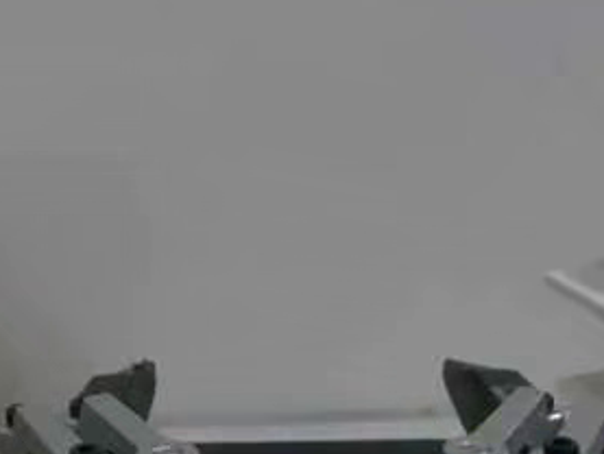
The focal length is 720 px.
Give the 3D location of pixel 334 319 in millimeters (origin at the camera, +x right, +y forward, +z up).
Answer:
(30, 695, -88)

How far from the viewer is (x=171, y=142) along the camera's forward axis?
2.214 ft

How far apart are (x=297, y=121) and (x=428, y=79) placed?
127 mm

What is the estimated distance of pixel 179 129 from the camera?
67.3 cm

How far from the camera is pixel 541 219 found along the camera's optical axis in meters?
0.682

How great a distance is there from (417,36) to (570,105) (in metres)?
0.154

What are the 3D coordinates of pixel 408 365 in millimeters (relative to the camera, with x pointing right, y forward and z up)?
(101, 700, -133)

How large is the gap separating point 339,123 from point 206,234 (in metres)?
0.165

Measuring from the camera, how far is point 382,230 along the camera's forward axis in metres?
0.684

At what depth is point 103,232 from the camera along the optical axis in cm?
68.6

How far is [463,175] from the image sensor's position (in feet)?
2.222

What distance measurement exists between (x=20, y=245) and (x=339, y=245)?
1.018ft

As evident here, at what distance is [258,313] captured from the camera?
2.280 ft

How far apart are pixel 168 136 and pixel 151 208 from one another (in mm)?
71

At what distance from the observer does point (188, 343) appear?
0.699 meters

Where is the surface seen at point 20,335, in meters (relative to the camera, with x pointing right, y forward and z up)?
(-0.280, 0.700, -0.107)

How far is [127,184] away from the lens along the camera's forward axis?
680 mm

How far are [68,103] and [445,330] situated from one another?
420 millimetres
